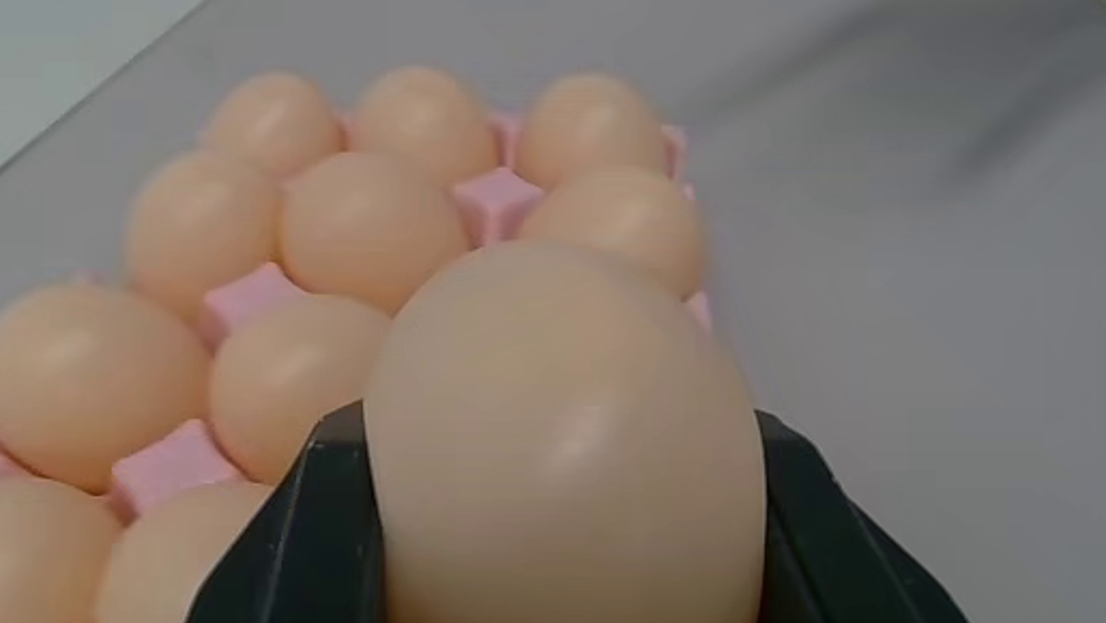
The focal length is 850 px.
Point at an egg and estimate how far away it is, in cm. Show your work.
Pixel: (563, 430)
Edge pixels: (381, 515), (762, 468)
Span in pixels = √((762 - 381)² + (515 - 468)²) = 384 px
Real span ≈ 3.3 cm
Depth = focal length · real span / span in pixels = 850 · 3.3 / 384 = 7.3 cm
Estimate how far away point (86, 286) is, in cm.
15.8
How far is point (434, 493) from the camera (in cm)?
7.0
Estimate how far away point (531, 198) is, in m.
0.194
